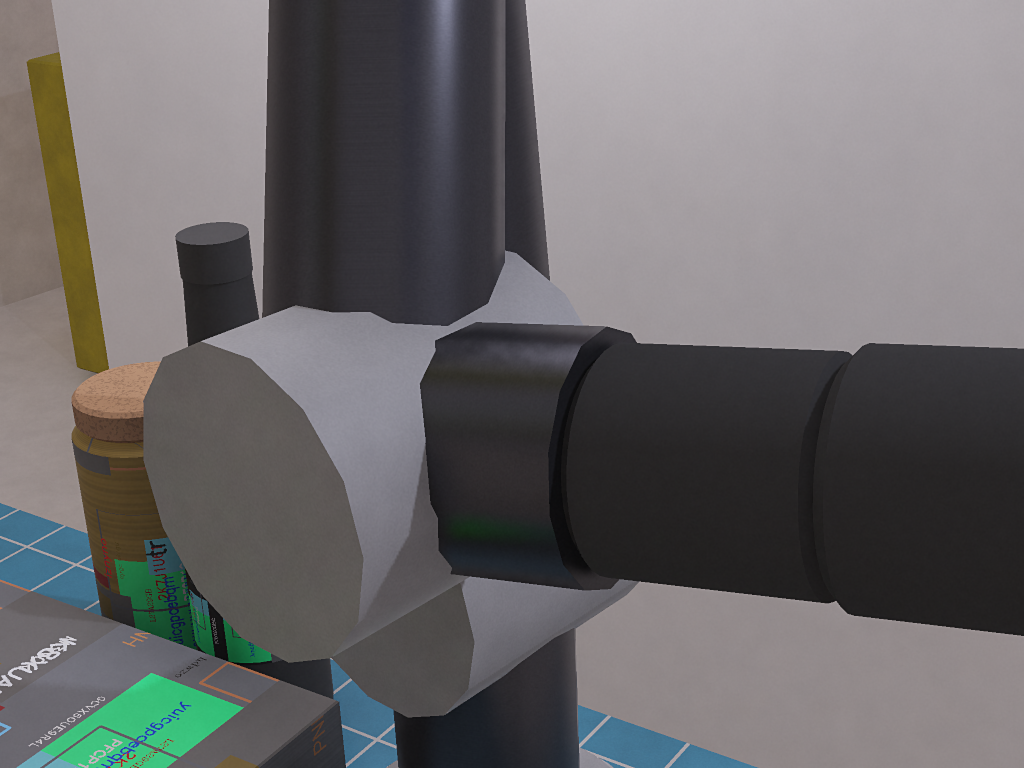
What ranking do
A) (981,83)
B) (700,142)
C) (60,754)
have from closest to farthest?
(60,754) < (981,83) < (700,142)

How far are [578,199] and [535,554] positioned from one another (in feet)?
1.72

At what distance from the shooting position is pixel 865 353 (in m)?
0.36

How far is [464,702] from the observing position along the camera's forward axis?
0.55 m

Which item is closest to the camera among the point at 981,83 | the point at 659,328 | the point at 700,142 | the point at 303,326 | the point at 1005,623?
the point at 1005,623

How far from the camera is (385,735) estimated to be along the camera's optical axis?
715 millimetres

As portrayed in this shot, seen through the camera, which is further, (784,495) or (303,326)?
(303,326)

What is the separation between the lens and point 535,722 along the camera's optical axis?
55.4cm

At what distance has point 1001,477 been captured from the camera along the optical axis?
1.079 ft

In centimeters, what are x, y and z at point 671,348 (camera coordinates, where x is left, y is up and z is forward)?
(-3.9, 0.9, 39.1)

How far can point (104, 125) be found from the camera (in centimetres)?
109.3

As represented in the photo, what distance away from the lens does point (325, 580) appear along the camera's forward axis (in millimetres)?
395

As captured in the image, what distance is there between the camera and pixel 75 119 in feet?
3.63

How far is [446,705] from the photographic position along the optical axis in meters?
0.52

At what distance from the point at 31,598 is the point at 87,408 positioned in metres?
0.10

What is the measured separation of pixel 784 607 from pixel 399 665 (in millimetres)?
431

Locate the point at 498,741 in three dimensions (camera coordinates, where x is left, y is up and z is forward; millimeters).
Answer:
(5, -125, 552)

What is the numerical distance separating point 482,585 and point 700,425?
6.04 inches

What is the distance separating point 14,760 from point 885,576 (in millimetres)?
401

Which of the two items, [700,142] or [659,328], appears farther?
[659,328]

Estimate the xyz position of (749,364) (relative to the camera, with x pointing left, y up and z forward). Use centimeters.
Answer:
(-5.6, 0.5, 37.3)

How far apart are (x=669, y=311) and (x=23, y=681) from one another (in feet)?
1.32
